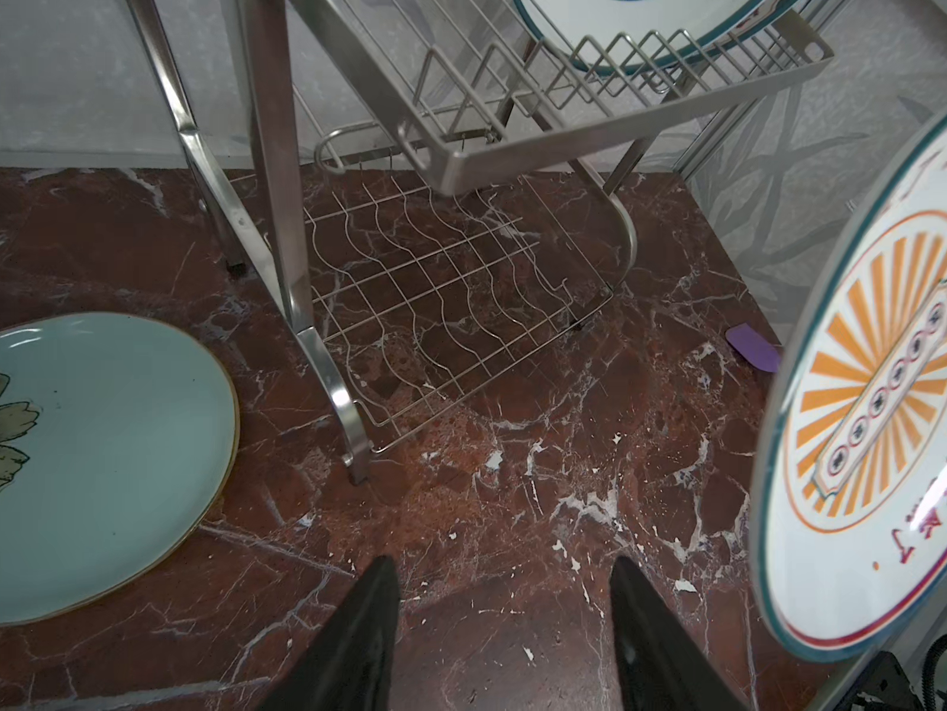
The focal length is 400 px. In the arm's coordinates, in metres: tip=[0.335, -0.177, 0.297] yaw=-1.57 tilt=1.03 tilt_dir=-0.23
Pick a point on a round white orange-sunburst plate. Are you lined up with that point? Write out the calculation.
Round white orange-sunburst plate: at (888, 433)
Going straight down, the gripper lands at: (381, 595)
Offset right in the picture ≈ 0.172 m
Offset up in the picture ≈ 0.053 m
Picture right, in the arm's axes = (cos(yaw), sin(yaw)) = (cos(-1.57), sin(-1.57)) = (0.001, -1.000)
Picture up, in the arm's axes = (-sin(yaw), cos(yaw)) = (1.000, 0.001)
Move = offset right × picture right + offset up × picture up = 0.172 × (0.001, -1.000) + 0.053 × (1.000, 0.001) = (0.053, -0.172) m
Target = tip + move = (0.335, -0.177) + (0.053, -0.172) = (0.388, -0.349) m
Length of the move = √(0.053² + (-0.172)²) = 0.180 m
Lined up (within 0.02 m)? 0.180 ≥ 0.02, so no
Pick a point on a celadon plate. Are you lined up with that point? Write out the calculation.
Celadon plate: at (92, 413)
Going straight down, the gripper lands at: (381, 595)
Offset right in the picture ≈ -0.230 m
Offset up in the picture ≈ 0.112 m
Picture right, in the arm's axes = (cos(yaw), sin(yaw)) = (cos(-1.57), sin(-1.57)) = (0.001, -1.000)
Picture up, in the arm's axes = (-sin(yaw), cos(yaw)) = (1.000, 0.001)
Move = offset right × picture right + offset up × picture up = -0.230 × (0.001, -1.000) + 0.112 × (1.000, 0.001) = (0.112, 0.230) m
Target = tip + move = (0.335, -0.177) + (0.112, 0.230) = (0.447, 0.053) m
Length of the move = √(0.112² + 0.230²) = 0.256 m
Lined up (within 0.02 m)? 0.256 ≥ 0.02, so no
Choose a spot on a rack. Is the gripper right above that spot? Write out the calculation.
Rack: at (427, 272)
Going straight down, the gripper lands at: (381, 595)
Offset right in the picture ≈ 0.005 m
Offset up in the picture ≈ 0.310 m
Picture right, in the arm's axes = (cos(yaw), sin(yaw)) = (cos(-1.57), sin(-1.57)) = (0.001, -1.000)
Picture up, in the arm's axes = (-sin(yaw), cos(yaw)) = (1.000, 0.001)
Move = offset right × picture right + offset up × picture up = 0.005 × (0.001, -1.000) + 0.310 × (1.000, 0.001) = (0.310, -0.005) m
Target = tip + move = (0.335, -0.177) + (0.310, -0.005) = (0.645, -0.182) m
Length of the move = √(0.310² + (-0.005)²) = 0.310 m
Lined up (within 0.02 m)? 0.310 ≥ 0.02, so no
